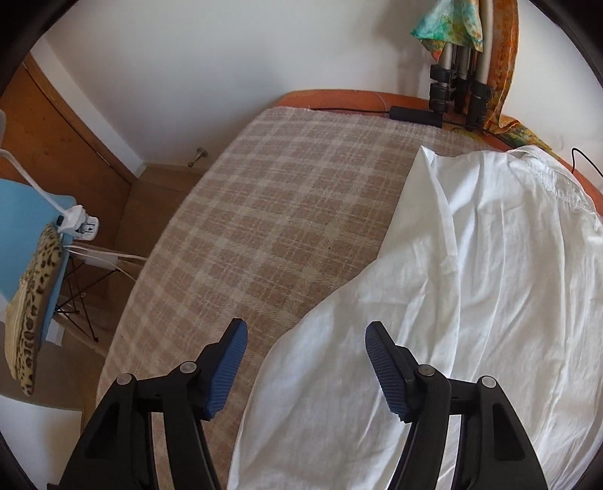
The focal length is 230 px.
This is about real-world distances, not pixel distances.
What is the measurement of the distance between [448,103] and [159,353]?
43.8 cm

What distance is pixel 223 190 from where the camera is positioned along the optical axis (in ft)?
0.836

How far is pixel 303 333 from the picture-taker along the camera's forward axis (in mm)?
142

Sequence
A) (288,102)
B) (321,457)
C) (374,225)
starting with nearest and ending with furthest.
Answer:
1. (321,457)
2. (374,225)
3. (288,102)

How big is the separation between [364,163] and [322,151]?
5.2cm

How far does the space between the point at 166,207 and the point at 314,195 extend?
2.992 feet

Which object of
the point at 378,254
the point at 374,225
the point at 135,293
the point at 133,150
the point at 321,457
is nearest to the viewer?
the point at 321,457

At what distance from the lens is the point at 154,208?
898 mm

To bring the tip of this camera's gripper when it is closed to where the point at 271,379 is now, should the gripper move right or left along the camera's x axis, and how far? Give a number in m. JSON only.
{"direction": "left", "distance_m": 0.023}

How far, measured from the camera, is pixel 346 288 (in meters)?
0.146

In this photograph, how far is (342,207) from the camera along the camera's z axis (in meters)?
0.200

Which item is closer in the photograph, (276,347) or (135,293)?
(276,347)

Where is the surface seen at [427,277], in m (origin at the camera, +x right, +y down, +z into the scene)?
(0.077, 0.010, 0.131)

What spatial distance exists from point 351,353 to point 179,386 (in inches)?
3.79

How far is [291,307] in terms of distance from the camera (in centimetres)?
17.5

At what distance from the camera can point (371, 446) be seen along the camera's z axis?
3.78 inches

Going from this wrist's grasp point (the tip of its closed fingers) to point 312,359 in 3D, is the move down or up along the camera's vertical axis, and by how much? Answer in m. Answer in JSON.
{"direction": "down", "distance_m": 0.025}

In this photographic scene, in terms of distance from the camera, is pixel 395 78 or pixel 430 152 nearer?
pixel 430 152

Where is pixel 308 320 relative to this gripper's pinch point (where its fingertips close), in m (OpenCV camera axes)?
(0.001, 0.001, 0.015)

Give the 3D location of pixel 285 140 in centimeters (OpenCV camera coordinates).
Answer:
(-2.5, -15.2, 26.5)

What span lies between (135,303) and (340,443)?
26.5cm

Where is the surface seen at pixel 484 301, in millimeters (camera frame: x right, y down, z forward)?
(128, 29, 127)

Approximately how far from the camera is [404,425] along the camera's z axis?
3.78 inches

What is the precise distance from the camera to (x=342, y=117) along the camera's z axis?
0.852ft

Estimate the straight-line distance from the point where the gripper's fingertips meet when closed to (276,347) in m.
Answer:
0.033

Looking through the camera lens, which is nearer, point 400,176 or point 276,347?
point 276,347

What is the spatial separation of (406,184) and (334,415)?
7.23 inches
